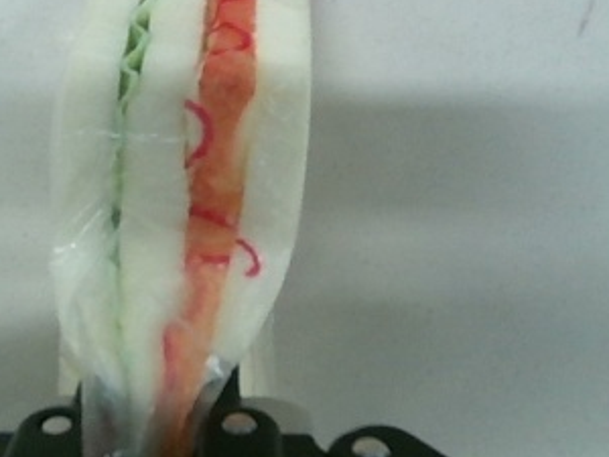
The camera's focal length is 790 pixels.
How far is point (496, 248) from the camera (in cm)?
20.8
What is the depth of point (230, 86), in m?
0.142
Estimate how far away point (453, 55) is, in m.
0.201
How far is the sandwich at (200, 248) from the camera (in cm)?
13.8
